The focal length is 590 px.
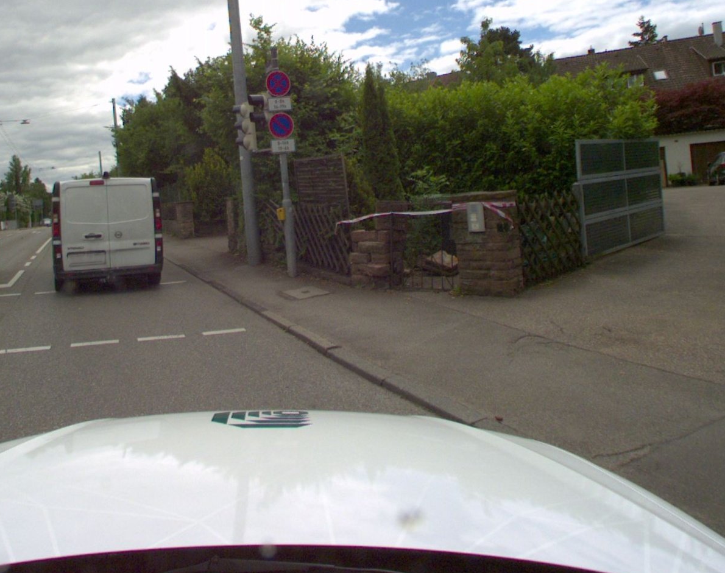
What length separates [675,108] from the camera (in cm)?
4062

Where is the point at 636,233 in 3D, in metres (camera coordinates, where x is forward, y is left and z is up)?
(11.03, -4.47, 0.97)

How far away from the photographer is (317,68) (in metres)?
12.6

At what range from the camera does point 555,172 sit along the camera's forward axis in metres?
10.6

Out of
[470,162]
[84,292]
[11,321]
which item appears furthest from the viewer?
[470,162]

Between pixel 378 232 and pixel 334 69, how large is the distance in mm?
5801

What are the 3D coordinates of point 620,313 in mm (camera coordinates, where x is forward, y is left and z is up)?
(6366, -2378, -200)

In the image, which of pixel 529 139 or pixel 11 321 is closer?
pixel 11 321

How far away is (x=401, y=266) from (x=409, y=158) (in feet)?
9.55

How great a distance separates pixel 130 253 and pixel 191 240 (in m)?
9.39

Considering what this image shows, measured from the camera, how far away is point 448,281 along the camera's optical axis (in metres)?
8.33

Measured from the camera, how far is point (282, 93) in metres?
9.35

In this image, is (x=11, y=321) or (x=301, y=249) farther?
(x=301, y=249)

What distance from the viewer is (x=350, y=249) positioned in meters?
8.75

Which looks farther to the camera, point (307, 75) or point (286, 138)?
point (307, 75)

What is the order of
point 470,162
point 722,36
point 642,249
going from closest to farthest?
point 642,249 → point 470,162 → point 722,36

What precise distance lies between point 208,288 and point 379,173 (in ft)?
11.3

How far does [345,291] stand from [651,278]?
144 inches

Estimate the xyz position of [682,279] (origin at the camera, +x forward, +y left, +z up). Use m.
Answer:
(7.76, -3.58, 0.15)

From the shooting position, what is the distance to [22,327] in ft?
22.2

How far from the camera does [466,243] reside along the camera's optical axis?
24.6 ft

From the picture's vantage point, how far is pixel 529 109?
10558mm

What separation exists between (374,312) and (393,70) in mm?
17229
